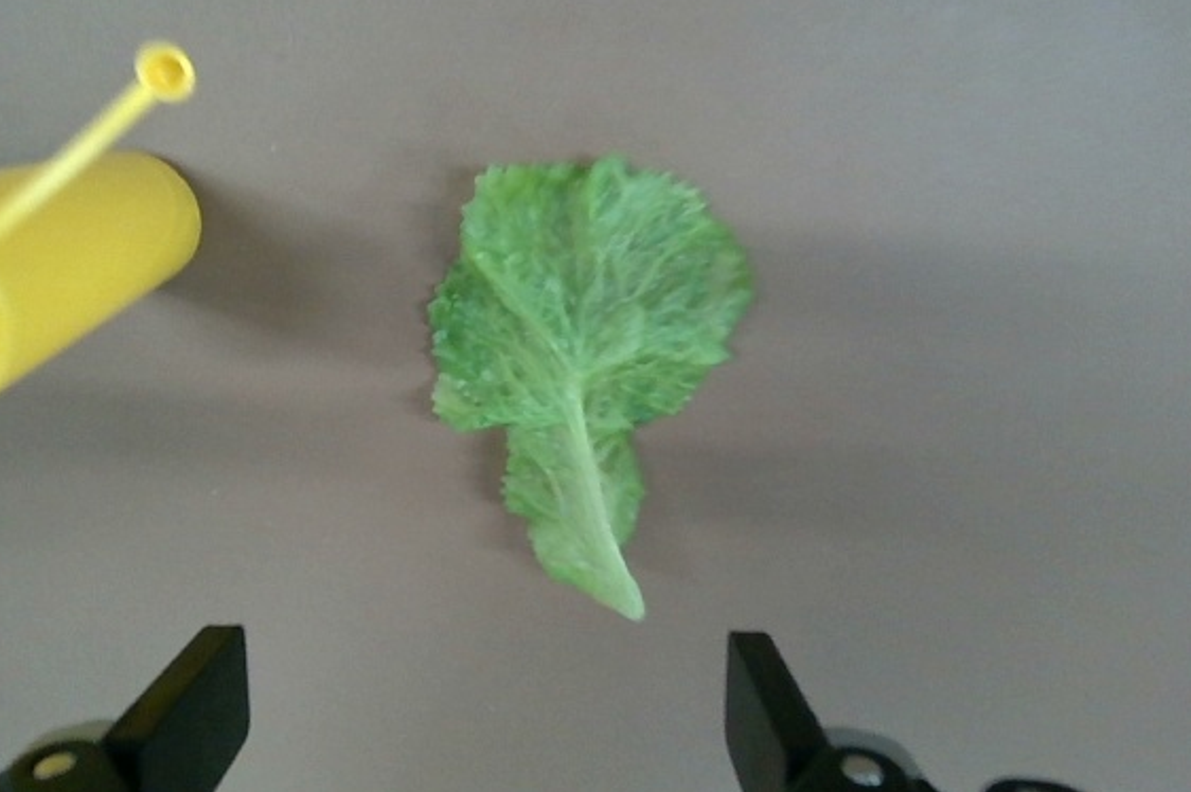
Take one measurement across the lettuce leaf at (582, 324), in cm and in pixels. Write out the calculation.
Actual span ≈ 13.6 cm
Endpoints: (519, 513), (635, 170)
Apparent span = √((635 - 519)² + (513 - 170)²) = 362 px
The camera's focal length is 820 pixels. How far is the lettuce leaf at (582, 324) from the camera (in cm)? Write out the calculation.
Distance = focal length · actual span / apparent span = 820 · 13.6 / 362 = 30.8 cm
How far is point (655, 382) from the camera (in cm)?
31.9
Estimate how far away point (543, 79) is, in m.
0.29
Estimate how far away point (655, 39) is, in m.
0.29
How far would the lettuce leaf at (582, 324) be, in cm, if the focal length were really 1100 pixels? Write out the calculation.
Distance = focal length · actual span / apparent span = 1100 · 13.6 / 362 = 41.3 cm
